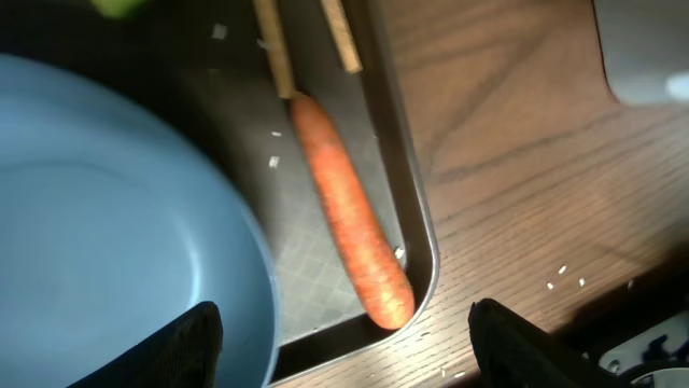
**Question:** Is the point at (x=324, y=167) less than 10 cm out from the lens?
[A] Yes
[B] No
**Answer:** B

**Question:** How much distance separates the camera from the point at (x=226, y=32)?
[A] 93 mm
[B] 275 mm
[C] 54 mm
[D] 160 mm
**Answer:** D

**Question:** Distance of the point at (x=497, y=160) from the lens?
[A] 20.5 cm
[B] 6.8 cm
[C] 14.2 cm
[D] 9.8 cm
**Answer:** A

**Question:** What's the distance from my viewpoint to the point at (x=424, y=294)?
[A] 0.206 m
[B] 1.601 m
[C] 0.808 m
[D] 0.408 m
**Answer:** A

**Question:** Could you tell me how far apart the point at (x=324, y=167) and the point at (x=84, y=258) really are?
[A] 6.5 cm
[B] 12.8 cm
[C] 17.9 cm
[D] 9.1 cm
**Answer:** B

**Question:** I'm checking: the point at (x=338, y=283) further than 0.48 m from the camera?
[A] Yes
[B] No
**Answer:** B

